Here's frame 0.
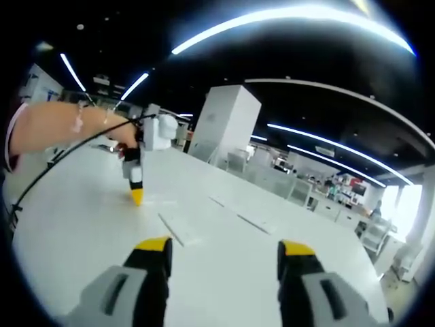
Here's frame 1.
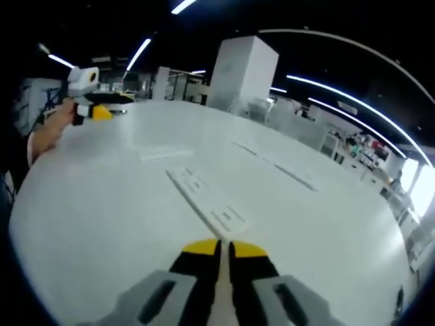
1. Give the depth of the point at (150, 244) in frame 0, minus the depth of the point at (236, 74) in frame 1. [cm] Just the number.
-255
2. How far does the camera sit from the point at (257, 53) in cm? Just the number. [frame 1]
228
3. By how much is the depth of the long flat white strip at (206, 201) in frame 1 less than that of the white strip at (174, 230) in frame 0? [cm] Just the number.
9
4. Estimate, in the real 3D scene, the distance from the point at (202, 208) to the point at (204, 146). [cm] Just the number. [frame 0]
172
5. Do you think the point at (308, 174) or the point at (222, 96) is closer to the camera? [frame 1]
point at (308, 174)
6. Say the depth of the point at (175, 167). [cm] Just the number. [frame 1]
21
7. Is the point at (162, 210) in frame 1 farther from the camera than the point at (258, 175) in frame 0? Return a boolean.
false
